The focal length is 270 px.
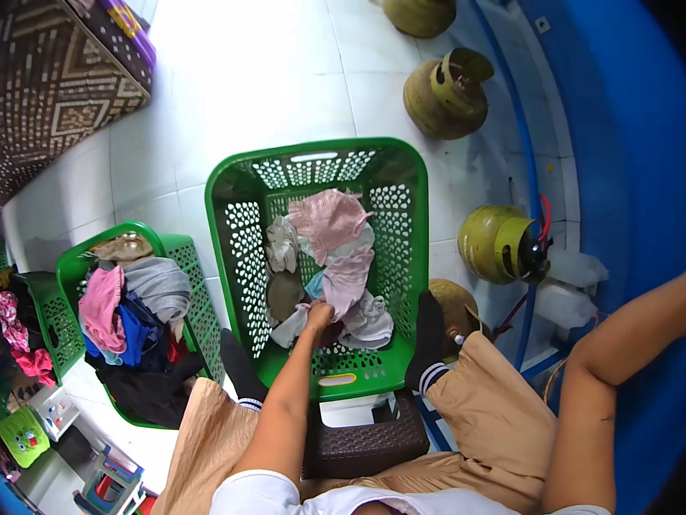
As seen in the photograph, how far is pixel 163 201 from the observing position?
0.702m

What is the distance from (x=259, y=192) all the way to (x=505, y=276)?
2.465ft

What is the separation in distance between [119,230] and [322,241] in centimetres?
54.2

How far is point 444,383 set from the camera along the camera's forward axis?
43.2cm

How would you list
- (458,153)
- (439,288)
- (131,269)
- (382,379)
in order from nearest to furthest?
(131,269)
(382,379)
(439,288)
(458,153)

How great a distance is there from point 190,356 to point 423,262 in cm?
56.3

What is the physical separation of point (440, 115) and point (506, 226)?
353 millimetres

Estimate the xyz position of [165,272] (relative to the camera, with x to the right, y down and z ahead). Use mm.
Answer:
(-347, 30, 434)

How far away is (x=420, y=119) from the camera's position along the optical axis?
652mm

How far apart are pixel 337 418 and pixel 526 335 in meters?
0.770

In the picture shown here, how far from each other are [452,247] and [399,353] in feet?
1.381

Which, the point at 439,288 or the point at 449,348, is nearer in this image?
the point at 449,348

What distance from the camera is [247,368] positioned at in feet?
1.627

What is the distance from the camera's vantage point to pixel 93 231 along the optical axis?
69.7 centimetres

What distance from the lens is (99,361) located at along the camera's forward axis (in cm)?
44.0

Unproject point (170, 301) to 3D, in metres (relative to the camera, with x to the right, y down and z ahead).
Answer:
(-0.328, 0.084, 0.421)

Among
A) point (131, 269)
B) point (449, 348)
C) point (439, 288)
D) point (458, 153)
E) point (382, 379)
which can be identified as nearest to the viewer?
point (131, 269)

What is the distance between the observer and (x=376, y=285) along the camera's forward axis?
80.0 cm

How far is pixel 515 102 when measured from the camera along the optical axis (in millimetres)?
641

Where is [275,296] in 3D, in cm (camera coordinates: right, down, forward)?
(-17.7, 10.3, 68.3)

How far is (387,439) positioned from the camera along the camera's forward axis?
0.444 meters

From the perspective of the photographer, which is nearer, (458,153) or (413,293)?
(413,293)

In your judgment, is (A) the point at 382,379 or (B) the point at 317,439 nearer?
(B) the point at 317,439
